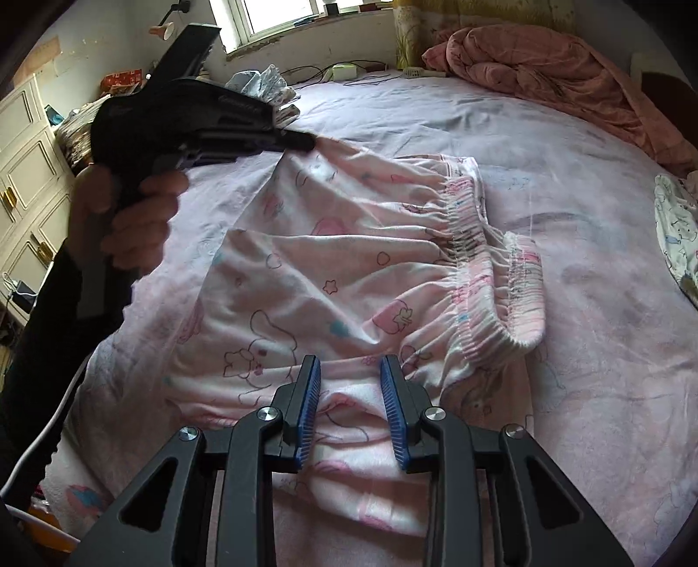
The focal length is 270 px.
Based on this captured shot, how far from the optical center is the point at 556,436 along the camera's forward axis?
0.086 m

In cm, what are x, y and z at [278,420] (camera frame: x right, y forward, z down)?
(-2.2, 7.4, 3.9)

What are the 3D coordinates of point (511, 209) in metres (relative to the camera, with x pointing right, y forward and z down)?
(0.147, 0.202, -0.077)

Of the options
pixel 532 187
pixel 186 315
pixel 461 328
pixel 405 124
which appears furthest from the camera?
pixel 405 124

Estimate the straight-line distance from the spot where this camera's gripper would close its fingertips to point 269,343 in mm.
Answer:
43

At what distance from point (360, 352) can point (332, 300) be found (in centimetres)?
3.1

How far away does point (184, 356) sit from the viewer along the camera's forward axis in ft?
0.438

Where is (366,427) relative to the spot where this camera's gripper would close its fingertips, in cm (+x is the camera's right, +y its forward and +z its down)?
(0.6, -2.7, 1.9)

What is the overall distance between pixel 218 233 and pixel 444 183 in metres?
0.220

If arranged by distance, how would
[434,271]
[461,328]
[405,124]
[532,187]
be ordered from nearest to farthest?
1. [461,328]
2. [434,271]
3. [532,187]
4. [405,124]

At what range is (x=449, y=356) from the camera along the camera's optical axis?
10.5 centimetres

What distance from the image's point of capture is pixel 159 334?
172 mm

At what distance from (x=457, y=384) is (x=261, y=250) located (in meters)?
0.125

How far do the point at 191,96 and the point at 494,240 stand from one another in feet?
0.632

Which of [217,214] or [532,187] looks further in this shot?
[217,214]

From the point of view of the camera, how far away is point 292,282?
136mm

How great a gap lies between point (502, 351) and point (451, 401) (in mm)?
30

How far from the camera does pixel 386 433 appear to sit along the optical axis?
0.098m

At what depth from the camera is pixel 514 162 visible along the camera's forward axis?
0.260 meters

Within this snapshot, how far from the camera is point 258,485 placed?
0.048 m

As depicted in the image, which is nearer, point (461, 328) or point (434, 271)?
point (461, 328)

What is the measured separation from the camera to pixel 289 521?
8.7 cm

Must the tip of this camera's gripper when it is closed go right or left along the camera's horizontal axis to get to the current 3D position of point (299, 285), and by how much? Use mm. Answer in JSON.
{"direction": "left", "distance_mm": 26}

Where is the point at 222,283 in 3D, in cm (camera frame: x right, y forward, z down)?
(-7.6, 14.7, -0.6)

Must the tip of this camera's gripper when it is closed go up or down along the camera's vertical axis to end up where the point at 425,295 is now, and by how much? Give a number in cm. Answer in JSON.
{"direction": "up", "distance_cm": 3.6}

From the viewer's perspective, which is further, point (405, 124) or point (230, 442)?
point (405, 124)

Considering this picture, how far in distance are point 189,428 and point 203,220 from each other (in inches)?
11.00
